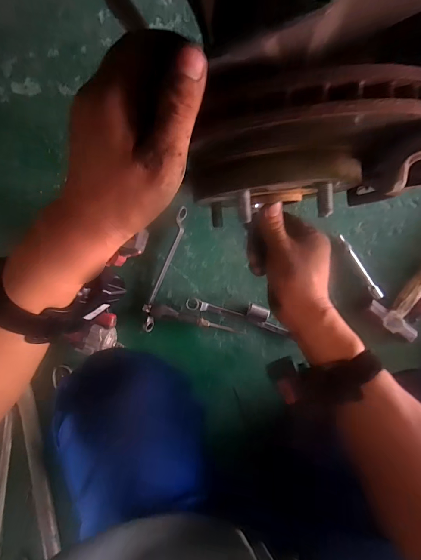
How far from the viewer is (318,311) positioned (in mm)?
312

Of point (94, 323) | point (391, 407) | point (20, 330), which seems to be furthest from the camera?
point (94, 323)

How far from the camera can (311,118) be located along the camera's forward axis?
18.2 centimetres

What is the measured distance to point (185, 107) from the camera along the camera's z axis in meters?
0.166

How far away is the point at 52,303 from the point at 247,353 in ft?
1.660

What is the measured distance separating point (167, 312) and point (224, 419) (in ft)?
0.822

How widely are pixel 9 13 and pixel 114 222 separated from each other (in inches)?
30.33

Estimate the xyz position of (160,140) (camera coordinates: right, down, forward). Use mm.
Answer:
(-28, -76, 170)

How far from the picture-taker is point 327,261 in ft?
1.102

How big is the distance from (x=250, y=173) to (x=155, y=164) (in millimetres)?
106

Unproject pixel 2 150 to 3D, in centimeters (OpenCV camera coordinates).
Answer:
(-45.2, -28.2, 65.4)

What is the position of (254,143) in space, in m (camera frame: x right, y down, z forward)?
(0.031, -0.099, 0.232)

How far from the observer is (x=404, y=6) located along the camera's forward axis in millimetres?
184

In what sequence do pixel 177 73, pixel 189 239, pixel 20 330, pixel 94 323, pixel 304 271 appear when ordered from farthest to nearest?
pixel 189 239 → pixel 94 323 → pixel 304 271 → pixel 20 330 → pixel 177 73

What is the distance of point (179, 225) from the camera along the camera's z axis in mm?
633

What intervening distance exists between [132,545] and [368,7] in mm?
418

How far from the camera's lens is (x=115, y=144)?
17.3 centimetres

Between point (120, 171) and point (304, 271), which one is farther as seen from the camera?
point (304, 271)

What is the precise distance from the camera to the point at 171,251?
0.635m

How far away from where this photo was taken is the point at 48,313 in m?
0.222

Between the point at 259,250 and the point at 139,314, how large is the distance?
378 mm

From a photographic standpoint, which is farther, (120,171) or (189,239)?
(189,239)
